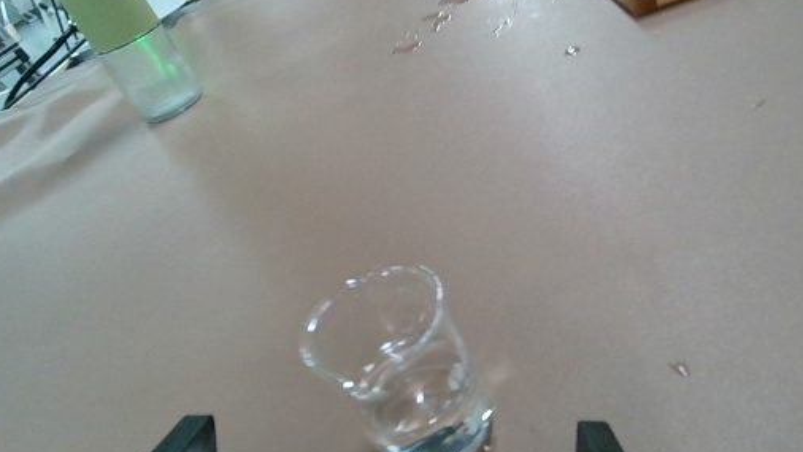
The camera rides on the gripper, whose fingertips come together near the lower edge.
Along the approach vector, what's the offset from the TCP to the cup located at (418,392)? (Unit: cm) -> Close to 5.2 cm.
